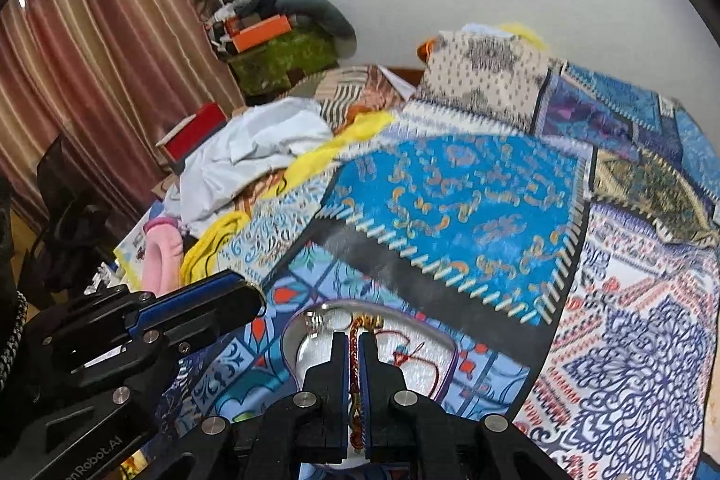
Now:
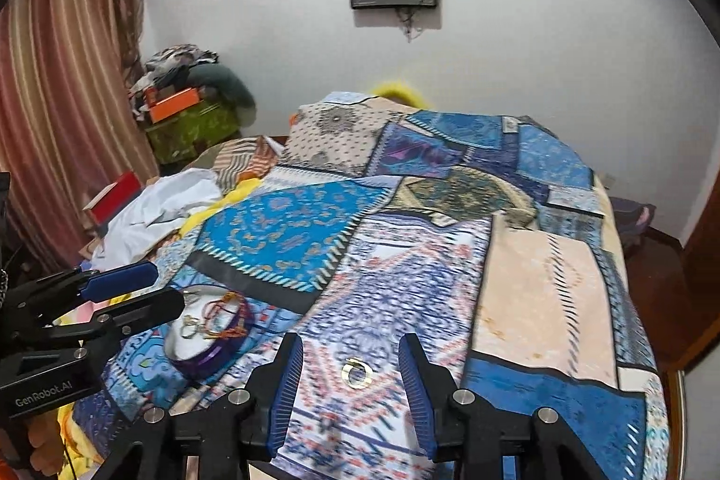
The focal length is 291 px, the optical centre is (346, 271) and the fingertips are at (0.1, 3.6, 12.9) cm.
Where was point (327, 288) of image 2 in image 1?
[560, 322]
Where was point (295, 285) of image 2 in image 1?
[511, 308]
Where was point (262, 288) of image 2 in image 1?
[456, 304]
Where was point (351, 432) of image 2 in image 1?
out of view
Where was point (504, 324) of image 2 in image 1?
out of view
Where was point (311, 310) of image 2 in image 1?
[548, 367]
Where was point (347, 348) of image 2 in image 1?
[617, 461]
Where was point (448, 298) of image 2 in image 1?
[699, 375]
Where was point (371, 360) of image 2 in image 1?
[634, 475]
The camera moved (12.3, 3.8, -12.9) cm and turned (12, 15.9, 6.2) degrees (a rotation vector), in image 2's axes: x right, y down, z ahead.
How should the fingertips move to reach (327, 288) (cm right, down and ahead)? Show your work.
In image 1: (560, 322)
Lens distortion: too large to triangulate
Depth ≈ 31.1 cm
Right of the camera = (x - centre x) * depth / focal length = (327 - 346) * 31.1 / 291 = -2.0 cm
Down from the camera = (y - centre y) * depth / focal length = (288 - 271) * 31.1 / 291 = 1.8 cm
From the fingertips = (right, down, depth) - fingertips = (-2.0, 1.8, 31.1) - (0.1, 3.6, 12.9) = (-2.1, -1.8, 18.2) cm
Would closing now pinch that exact spot? no
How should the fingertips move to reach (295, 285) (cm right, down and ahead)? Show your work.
In image 1: (511, 308)
Lens distortion: too large to triangulate
Depth ≈ 31.8 cm
Right of the camera = (x - centre x) * depth / focal length = (295 - 346) * 31.8 / 291 = -5.6 cm
Down from the camera = (y - centre y) * depth / focal length = (285 - 271) * 31.8 / 291 = 1.5 cm
From the fingertips = (right, down, depth) - fingertips = (-5.6, 1.5, 31.8) - (0.1, 3.6, 12.9) = (-5.7, -2.1, 18.9) cm
Would closing now pinch that exact spot? no
